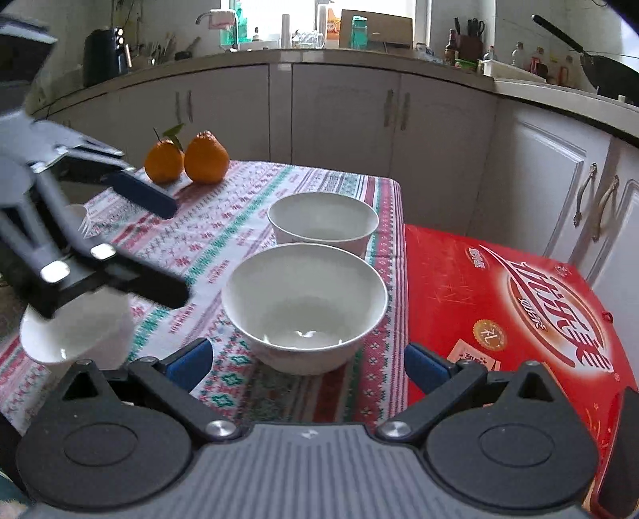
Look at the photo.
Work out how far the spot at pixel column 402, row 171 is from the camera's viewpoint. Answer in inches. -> Approx. 40.7 inches
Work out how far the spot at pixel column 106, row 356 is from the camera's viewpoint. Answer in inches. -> Approx. 6.4 inches
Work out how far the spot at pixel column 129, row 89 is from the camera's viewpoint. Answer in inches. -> Approx. 37.4 inches
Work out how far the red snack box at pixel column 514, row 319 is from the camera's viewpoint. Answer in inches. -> Approx. 10.3 inches
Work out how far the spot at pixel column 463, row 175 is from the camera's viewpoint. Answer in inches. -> Approx. 38.6 inches
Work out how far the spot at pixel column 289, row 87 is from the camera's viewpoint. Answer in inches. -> Approx. 35.9 inches
